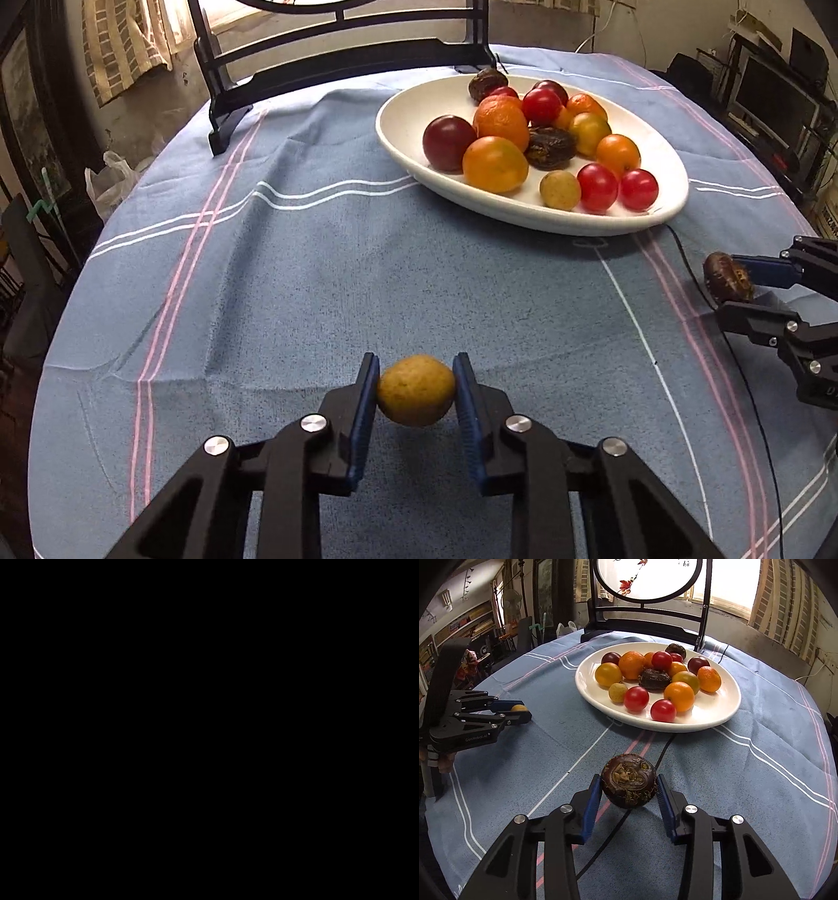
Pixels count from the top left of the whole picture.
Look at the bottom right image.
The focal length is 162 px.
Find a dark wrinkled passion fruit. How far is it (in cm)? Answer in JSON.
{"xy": [629, 781], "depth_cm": 10.7}
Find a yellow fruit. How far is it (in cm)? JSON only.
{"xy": [519, 708], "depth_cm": 18.4}
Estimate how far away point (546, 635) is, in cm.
129.7
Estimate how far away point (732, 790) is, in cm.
13.5
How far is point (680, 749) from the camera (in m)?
0.17
